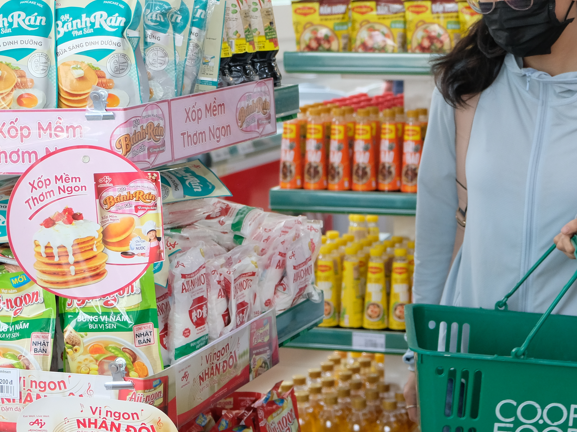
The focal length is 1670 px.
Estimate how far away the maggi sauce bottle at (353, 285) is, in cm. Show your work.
Edges: (355, 242), (351, 327)
Actual size ≈ 20.8 cm
Size in pixels = sqrt((355 - 351)^2 + (327 - 242)^2) = 85 px
Distance from the camera = focal length * actual size / size in pixels = 1670 * 20.8 / 85 = 408.7 cm
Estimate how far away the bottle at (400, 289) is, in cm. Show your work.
Edges: (403, 248), (397, 330)
Actual size ≈ 19.9 cm
Size in pixels = sqrt((403 - 397)^2 + (330 - 248)^2) = 82 px
Distance from the camera = focal length * actual size / size in pixels = 1670 * 19.9 / 82 = 405.3 cm
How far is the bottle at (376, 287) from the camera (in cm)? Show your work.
Edges: (378, 245), (374, 329)
Actual size ≈ 20.4 cm
Size in pixels = sqrt((378 - 374)^2 + (329 - 245)^2) = 84 px
Distance from the camera = focal length * actual size / size in pixels = 1670 * 20.4 / 84 = 405.6 cm
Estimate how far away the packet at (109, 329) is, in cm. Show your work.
Edges: (148, 269), (148, 376)
Actual size ≈ 14.7 cm
Size in pixels = 376 - 269 = 107 px
Distance from the camera = focal length * actual size / size in pixels = 1670 * 14.7 / 107 = 229.4 cm
